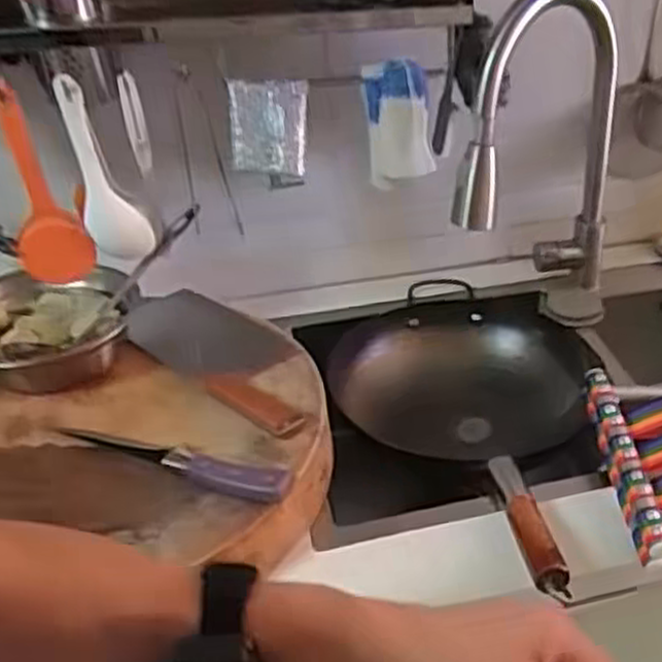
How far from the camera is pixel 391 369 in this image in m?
1.111

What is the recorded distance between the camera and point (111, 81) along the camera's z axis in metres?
0.910

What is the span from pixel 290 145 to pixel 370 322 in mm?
315

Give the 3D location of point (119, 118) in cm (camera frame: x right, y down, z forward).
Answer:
(-20.5, -21.0, 91.9)

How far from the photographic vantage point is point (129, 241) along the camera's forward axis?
95.7 cm

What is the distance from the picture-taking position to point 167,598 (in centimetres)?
39.3

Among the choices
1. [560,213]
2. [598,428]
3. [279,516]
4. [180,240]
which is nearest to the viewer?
[279,516]

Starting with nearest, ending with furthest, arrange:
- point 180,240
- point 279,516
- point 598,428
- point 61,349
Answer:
point 279,516, point 598,428, point 61,349, point 180,240

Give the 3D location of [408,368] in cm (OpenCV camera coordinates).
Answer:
(11.2, 5.4, 112.1)

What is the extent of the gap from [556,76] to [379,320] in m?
0.395

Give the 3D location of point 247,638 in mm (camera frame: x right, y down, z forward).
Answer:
(-38, 147, 378)

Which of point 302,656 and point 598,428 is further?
point 598,428

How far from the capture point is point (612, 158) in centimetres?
114.9

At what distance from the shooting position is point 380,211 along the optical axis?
1144mm

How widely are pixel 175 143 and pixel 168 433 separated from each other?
33.6 cm

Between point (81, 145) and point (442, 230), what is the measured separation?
0.510 metres

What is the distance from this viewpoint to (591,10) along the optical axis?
3.048 feet

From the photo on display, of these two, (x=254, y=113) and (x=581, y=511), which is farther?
(x=254, y=113)

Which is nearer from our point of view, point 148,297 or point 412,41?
point 412,41

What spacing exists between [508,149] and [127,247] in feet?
1.797

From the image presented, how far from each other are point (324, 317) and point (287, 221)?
14.0cm

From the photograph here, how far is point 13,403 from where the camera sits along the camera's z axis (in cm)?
90.5

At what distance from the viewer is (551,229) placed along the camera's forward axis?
124.4 centimetres
